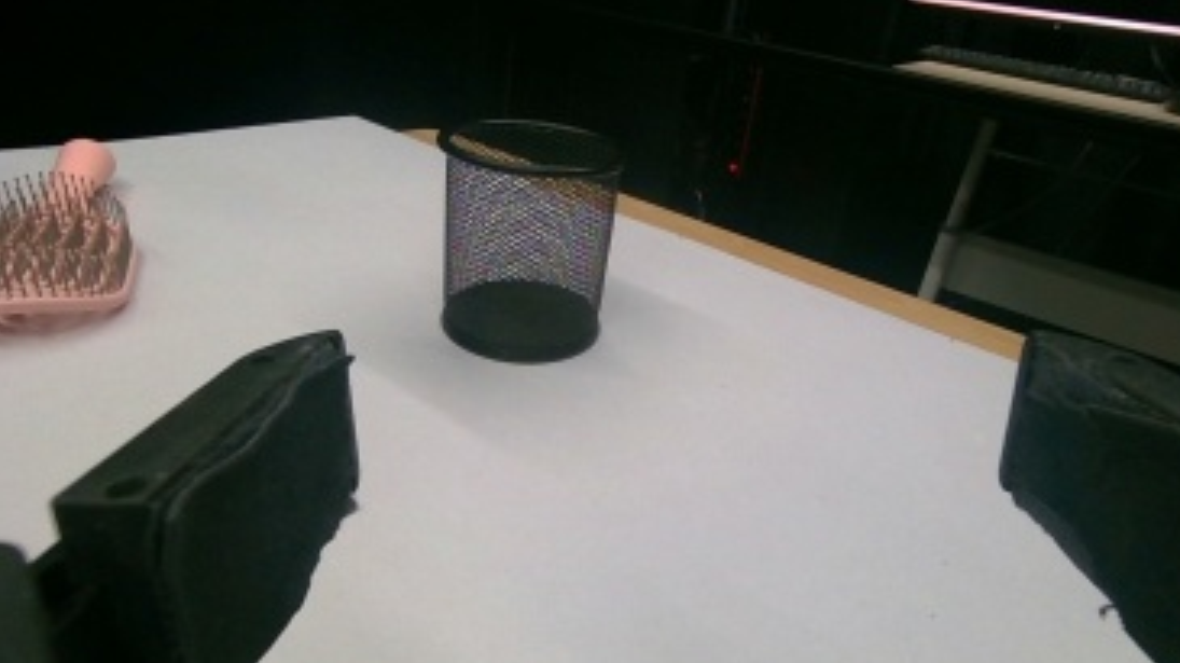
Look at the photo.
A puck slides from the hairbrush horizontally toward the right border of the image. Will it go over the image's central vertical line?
yes
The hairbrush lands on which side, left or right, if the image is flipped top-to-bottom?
left
